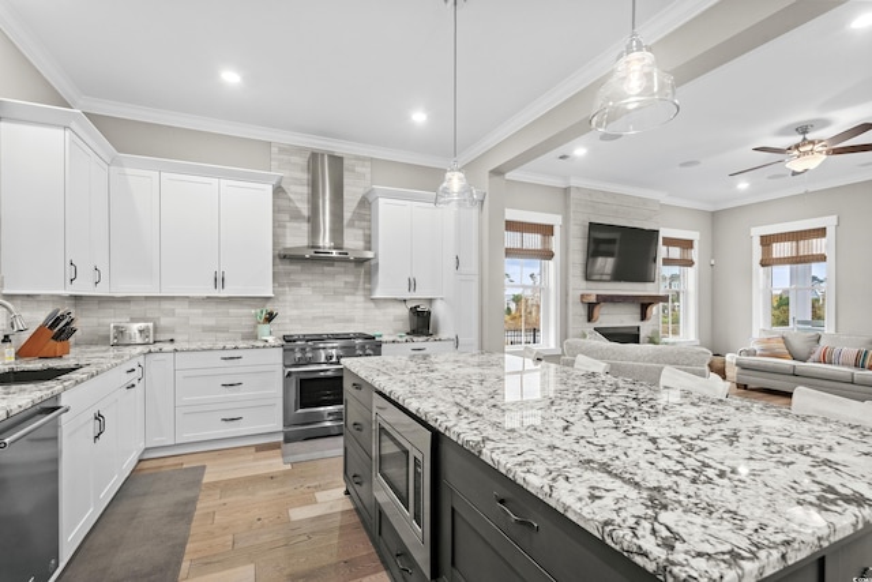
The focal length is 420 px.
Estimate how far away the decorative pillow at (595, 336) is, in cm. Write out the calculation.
Opposite edges: (586, 338), (611, 342)
Physical size: about 31.9 cm
Size in pixels = sqrt((611 - 586)^2 + (342 - 338)^2) = 25 px
Depth = focal length * physical size / size in pixels = 420 * 31.9 / 25 = 535.9 cm
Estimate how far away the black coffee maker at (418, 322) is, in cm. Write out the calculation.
Opposite edges: (419, 305), (419, 336)
Physical size: about 34.9 cm
Size in pixels = 336 - 305 = 31 px
Depth = focal length * physical size / size in pixels = 420 * 34.9 / 31 = 472.8 cm
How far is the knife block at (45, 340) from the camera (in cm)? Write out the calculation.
Opposite edges: (16, 351), (70, 350)
Physical size: about 32.2 cm
Size in pixels = sqrt((70 - 16)^2 + (351 - 350)^2) = 54 px
Depth = focal length * physical size / size in pixels = 420 * 32.2 / 54 = 250.4 cm
